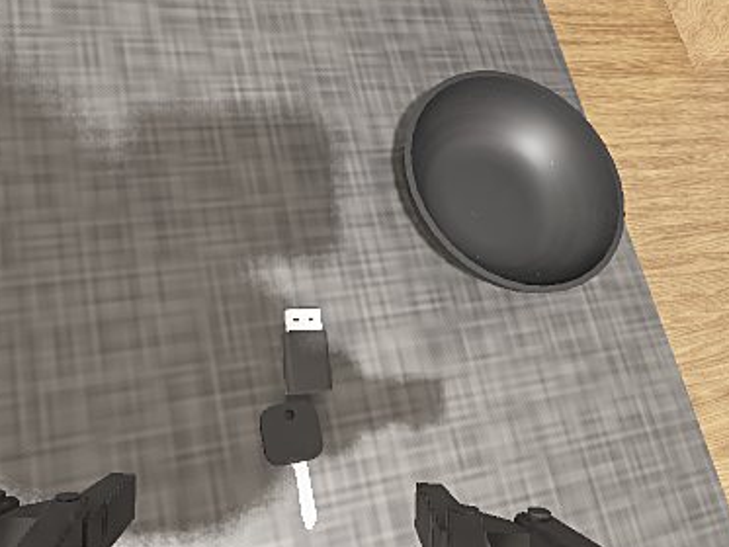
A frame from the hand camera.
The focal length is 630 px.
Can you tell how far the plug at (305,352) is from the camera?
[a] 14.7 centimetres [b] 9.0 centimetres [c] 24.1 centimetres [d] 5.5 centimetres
c

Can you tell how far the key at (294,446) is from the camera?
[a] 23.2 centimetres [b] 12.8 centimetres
a

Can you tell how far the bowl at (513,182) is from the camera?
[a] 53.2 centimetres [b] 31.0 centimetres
b

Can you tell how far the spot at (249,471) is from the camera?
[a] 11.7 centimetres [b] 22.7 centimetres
b

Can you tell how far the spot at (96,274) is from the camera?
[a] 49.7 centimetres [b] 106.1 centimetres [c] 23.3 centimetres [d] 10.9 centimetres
c

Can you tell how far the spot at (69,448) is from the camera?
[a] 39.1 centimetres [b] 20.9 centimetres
b

